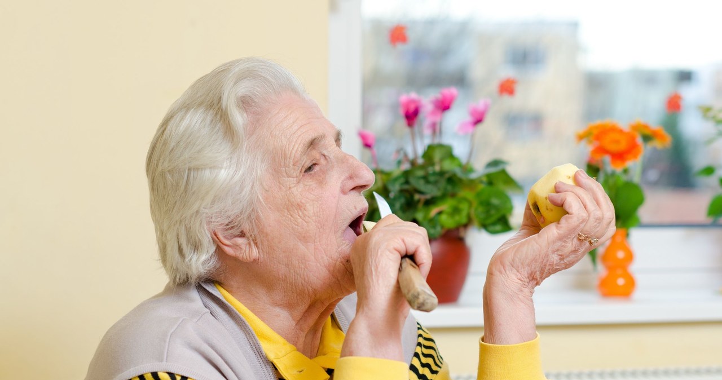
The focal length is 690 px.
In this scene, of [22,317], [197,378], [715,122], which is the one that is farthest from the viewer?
[715,122]

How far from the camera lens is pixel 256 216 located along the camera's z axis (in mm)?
1043

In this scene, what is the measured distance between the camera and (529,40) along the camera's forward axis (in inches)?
85.7

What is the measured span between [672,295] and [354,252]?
1495mm

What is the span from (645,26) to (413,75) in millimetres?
791

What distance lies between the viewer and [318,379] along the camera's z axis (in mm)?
1076

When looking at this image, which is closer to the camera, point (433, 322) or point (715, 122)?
point (433, 322)

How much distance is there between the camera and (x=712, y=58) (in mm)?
2268

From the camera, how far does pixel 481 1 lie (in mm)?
2154

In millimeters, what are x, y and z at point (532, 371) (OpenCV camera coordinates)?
(275, 291, 1103)

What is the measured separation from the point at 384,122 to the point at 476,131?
11.6 inches

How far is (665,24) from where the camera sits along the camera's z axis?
225cm

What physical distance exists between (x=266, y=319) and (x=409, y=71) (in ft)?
4.02

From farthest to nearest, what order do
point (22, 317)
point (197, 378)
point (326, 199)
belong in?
point (22, 317), point (326, 199), point (197, 378)

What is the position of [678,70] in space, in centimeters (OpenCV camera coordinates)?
(104, -39, 226)

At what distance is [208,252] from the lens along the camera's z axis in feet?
3.45

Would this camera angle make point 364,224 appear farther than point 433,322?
No

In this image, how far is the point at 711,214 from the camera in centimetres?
211

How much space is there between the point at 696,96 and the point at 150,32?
1.73 m

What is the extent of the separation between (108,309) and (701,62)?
1967mm

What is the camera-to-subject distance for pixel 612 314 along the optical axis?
74.1 inches

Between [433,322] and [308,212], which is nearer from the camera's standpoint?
[308,212]

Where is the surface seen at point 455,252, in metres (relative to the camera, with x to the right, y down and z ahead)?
(0.25, 0.17, 1.83)
